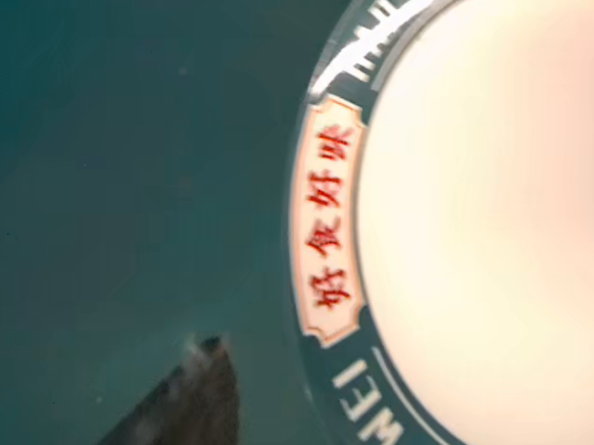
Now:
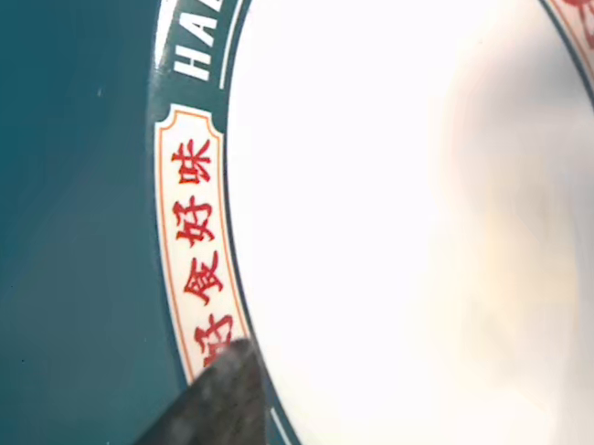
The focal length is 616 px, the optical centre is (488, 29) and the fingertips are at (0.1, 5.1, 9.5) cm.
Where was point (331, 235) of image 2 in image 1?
[459, 214]
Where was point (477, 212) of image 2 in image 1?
out of view
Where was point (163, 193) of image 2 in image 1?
[302, 162]
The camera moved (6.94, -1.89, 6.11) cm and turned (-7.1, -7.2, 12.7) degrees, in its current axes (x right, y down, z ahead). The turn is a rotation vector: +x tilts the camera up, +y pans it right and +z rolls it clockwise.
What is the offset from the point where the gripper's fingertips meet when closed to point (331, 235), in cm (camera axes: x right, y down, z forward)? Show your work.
Same point in image 1: (459, 214)
Lens distortion: small
Without the rotation = (459, 214) rotated by (7.1, 7.2, -12.7) degrees = (568, 128)
Shift in x = 568 - 331 = 237 px
Pixels from centre = 568 - 488 = 80 px
Depth = (focal length * move right - pixels from centre * move ahead) / shift = (616 * 6.94 - 80 * 6.11) / 237 = (4275.04 - 488.8) / 237 = 3786.24 / 237 = 16.0 cm
Right of the camera: about -4.1 cm
Down from the camera: about 5.0 cm
From the fingertips = (right, down, depth) - fingertips = (-4.1, 5.0, 16.0) - (0.1, 5.1, 9.5) = (-4.2, -0.1, 6.5) cm
Between the fingers? no
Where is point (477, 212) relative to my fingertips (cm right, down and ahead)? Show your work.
Same point in image 1: out of view, so can't triangulate
Depth by eye: about 12.6 cm
Right of the camera: about -0.2 cm
Down from the camera: about 3.5 cm
From the fingertips = (right, down, depth) - fingertips = (-0.2, 3.5, 12.6) - (0.1, 5.1, 9.5) = (-0.3, -1.6, 3.1) cm
Between the fingers? no
